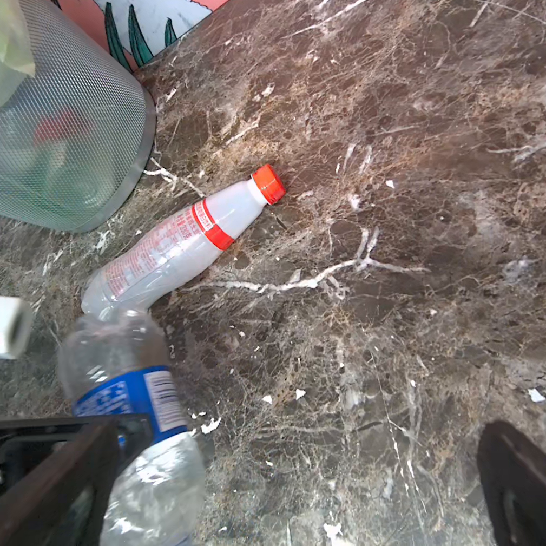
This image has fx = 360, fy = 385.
Operator: Drag the milky white plastic bottle at column 176, row 251 horizontally toward the nearest side edge of the frame. Which of its sides is at the front, right or left?
Robot: left
Operator: Suppose a straight sweep across the picture passes the milky white plastic bottle at column 176, row 251 and then the red cap at column 265, row 179. Does it end on the left or right side?
Robot: right
